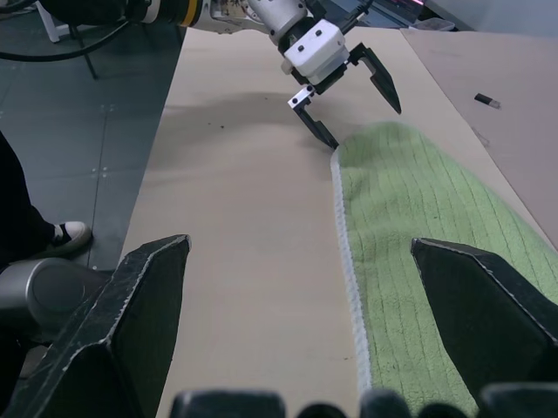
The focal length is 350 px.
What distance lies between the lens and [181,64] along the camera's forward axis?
0.492 meters

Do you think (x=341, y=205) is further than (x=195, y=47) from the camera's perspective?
No

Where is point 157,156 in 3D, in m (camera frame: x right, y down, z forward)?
(-0.122, -0.055, 0.357)

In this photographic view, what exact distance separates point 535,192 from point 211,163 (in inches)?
13.70

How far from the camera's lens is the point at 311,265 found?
282 millimetres

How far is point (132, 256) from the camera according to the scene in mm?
74

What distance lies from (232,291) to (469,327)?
203 millimetres

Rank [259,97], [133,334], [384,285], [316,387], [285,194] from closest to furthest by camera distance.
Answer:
[133,334] → [316,387] → [384,285] → [285,194] → [259,97]

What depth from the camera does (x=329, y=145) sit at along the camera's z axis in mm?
376

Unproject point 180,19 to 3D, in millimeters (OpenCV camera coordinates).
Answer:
(-101, -201, 362)

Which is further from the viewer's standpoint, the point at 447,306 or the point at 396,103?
the point at 396,103

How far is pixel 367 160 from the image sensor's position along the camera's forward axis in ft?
1.219

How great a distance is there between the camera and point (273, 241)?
294mm

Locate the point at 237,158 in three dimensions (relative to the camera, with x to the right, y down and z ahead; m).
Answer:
(-0.039, -0.054, 0.363)

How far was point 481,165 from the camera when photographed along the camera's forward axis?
39.1 centimetres

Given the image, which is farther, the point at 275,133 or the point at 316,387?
the point at 275,133

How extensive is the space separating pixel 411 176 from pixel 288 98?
7.36 inches

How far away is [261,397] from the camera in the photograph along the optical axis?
4.9 cm

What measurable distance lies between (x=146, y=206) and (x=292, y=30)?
0.730 feet

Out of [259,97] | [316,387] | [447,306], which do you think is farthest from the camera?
[259,97]

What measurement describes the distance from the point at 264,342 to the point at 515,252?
9.27 inches

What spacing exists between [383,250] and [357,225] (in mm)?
33

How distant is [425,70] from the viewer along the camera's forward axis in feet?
1.779
